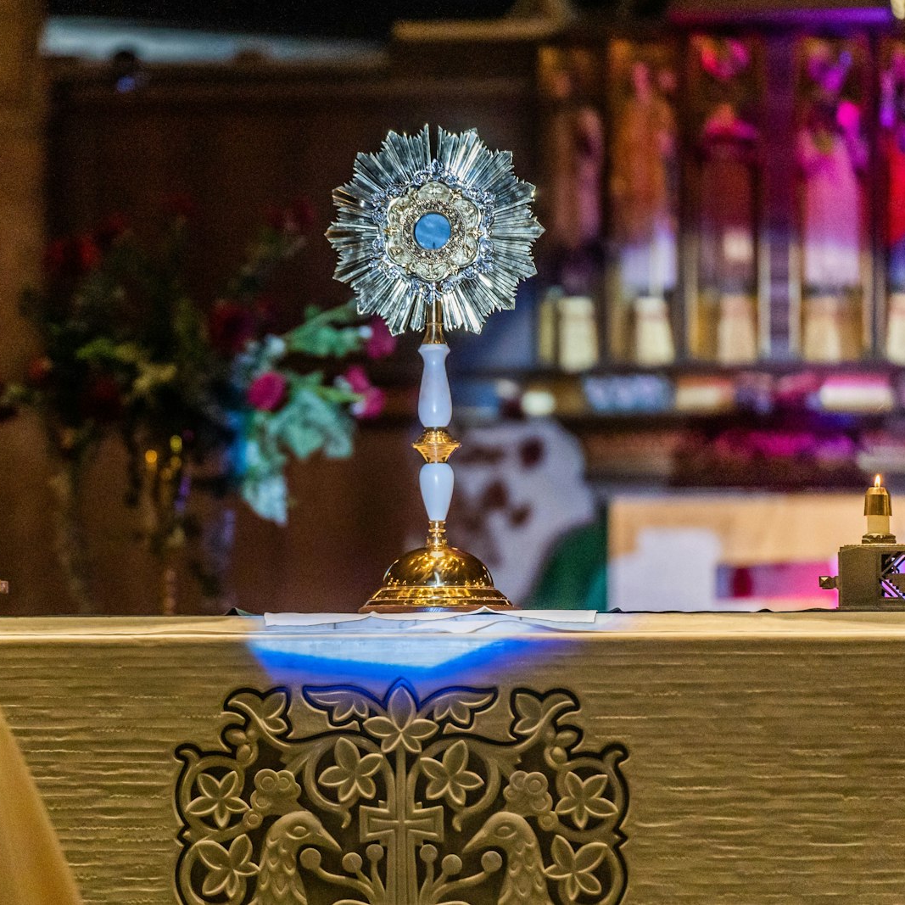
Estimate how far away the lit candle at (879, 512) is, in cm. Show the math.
Endpoints: (879, 474), (878, 543)
Real size ≈ 10.8 cm
Apparent size = √((879 − 878)² + (543 − 474)²) = 69 px
Focal length ≈ 5520 px
Depth = focal length × real size ÷ apparent size = 5520 × 10.8 ÷ 69 = 864.0 cm
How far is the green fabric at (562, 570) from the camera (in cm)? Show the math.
Endpoints: (600, 517), (600, 611)
Real size ≈ 22.1 cm
Apparent size = 611 − 517 = 94 px
Depth = focal length × real size ÷ apparent size = 5520 × 22.1 ÷ 94 = 1297.8 cm
